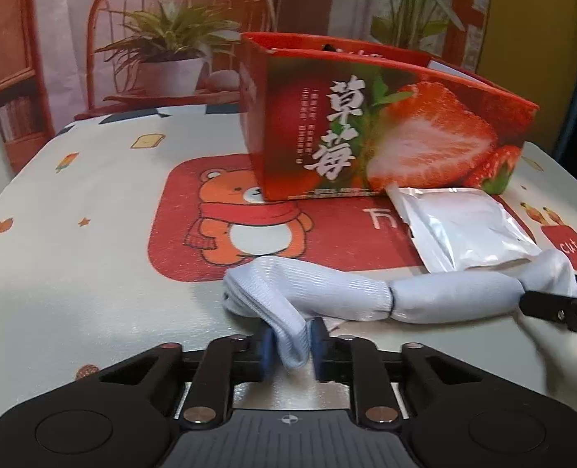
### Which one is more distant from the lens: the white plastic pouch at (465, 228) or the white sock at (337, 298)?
the white plastic pouch

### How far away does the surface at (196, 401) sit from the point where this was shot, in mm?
62 mm

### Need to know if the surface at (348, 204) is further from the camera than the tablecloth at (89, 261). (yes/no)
yes

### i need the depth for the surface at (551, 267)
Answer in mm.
173 mm

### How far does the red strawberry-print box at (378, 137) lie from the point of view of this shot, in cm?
24.2 cm

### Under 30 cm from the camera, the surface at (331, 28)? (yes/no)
no

